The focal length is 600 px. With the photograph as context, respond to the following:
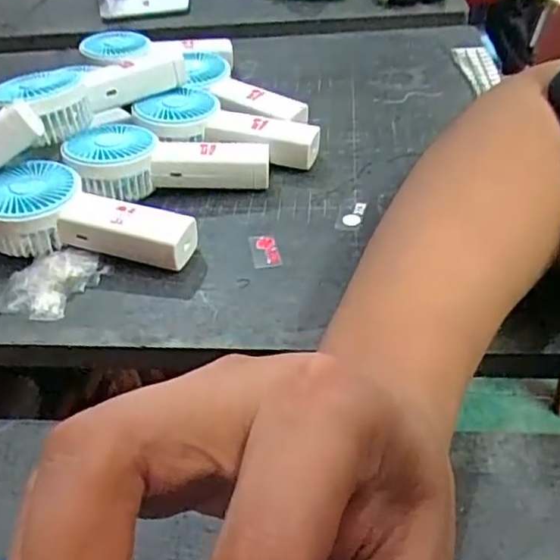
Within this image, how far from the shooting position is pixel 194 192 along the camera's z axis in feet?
1.35

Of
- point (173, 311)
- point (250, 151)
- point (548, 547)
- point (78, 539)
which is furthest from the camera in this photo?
point (250, 151)

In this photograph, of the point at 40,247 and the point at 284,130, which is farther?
the point at 284,130

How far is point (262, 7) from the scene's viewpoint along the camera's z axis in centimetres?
73.4

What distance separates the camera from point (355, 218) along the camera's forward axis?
0.38 m

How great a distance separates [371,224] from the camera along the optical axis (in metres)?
0.38

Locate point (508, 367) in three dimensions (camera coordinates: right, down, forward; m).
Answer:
(0.111, 0.042, 0.297)

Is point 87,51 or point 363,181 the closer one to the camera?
point 363,181

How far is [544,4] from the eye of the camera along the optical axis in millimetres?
2038

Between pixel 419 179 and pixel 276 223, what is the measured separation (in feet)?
0.36

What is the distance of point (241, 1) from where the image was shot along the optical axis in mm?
722

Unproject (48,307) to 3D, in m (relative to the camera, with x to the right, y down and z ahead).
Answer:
(-0.130, 0.015, 0.335)

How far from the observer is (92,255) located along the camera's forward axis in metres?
0.36

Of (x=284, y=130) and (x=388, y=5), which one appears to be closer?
(x=284, y=130)

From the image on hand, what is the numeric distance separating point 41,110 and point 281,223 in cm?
17.1

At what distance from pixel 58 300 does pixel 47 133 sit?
12.5cm

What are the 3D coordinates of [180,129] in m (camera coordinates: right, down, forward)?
(-0.070, -0.106, 0.424)

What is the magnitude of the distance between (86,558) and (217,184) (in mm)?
329

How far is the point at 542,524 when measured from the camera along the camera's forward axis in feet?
0.75

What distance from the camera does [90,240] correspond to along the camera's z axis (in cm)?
35.8

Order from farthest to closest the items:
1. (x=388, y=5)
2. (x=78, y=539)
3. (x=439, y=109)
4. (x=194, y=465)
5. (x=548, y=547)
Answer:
1. (x=388, y=5)
2. (x=439, y=109)
3. (x=548, y=547)
4. (x=194, y=465)
5. (x=78, y=539)

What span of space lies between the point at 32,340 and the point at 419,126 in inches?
12.72

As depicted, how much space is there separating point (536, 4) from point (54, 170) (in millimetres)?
2075
